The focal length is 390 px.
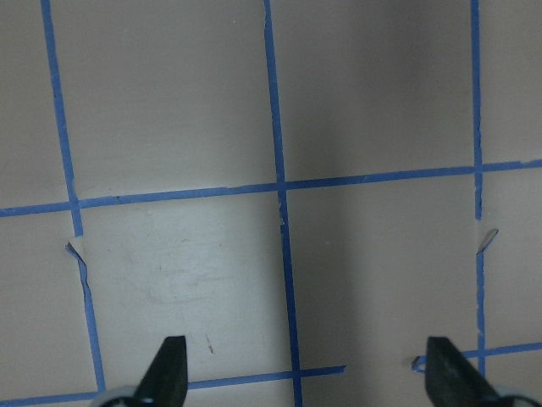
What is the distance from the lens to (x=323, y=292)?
1.580 ft

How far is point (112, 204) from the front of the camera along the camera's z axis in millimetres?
465

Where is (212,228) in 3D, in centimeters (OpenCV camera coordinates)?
(-7.2, 2.8, 47.0)

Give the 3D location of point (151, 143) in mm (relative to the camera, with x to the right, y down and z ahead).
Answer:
(-141, -71, 455)

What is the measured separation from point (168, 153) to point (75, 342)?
0.868 feet

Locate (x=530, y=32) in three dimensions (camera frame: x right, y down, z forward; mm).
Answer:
(290, -194, 440)

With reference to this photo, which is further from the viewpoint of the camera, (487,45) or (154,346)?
(154,346)

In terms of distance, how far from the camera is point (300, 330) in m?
0.489

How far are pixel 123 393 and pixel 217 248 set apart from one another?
22.3cm

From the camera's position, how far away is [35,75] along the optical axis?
0.443 metres

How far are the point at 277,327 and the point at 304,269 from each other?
82 mm

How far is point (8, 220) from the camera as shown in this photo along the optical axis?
0.467 m

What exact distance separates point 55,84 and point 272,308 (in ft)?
1.191

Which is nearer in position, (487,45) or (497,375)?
(487,45)

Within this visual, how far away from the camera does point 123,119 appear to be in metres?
0.451

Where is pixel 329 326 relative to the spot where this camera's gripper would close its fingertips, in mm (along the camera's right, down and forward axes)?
(57, 94, 328)

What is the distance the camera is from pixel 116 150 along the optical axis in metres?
0.456

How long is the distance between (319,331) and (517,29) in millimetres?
418

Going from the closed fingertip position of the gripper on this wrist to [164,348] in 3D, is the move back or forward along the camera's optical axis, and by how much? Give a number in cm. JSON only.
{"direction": "back", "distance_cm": 2.6}

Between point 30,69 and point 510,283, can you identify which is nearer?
point 30,69

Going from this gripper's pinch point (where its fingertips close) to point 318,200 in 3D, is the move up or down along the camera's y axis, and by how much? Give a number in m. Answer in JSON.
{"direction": "up", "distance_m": 0.063}

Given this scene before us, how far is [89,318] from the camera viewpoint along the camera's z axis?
485 mm

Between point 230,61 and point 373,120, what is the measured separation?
175 millimetres

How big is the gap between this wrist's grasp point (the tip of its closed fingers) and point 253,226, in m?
0.313

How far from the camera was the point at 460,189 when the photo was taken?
0.464 m
